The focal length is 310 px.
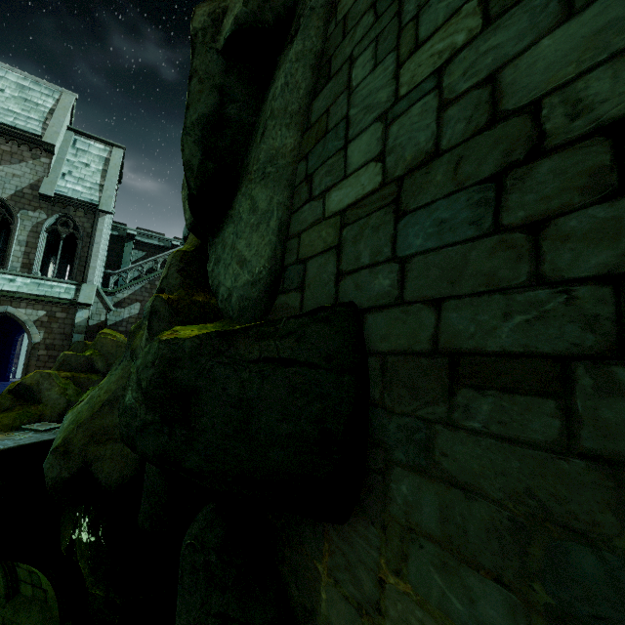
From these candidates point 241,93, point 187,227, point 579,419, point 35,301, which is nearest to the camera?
point 579,419

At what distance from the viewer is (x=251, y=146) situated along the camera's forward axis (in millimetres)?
6266

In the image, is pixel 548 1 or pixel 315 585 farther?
pixel 315 585

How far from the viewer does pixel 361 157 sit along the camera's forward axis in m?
3.67

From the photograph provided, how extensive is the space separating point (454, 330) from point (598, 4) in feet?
7.10

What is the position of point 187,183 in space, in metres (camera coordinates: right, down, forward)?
(-2.59, -2.67, 6.44)

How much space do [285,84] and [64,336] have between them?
20883mm

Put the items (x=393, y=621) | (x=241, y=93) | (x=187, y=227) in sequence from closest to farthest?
(x=393, y=621)
(x=241, y=93)
(x=187, y=227)

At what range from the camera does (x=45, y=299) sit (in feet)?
61.2

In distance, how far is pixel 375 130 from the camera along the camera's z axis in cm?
353

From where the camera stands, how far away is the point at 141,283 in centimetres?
2292

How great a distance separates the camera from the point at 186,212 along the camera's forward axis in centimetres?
802

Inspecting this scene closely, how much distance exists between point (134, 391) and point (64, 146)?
26.3m

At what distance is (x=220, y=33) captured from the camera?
6.45 metres

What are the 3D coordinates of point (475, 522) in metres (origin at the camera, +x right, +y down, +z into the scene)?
(1.07, 1.38, 2.05)

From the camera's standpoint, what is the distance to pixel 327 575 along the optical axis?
10.3ft

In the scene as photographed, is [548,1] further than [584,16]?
Yes

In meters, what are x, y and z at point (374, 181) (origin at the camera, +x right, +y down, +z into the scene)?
(0.68, -1.44, 3.42)

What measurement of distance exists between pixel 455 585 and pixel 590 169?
2.75 meters

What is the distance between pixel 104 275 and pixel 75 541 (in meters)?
20.5

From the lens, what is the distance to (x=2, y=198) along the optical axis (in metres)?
18.6

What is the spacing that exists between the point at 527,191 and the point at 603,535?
1.98 metres

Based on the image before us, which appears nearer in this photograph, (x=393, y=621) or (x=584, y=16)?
(x=584, y=16)
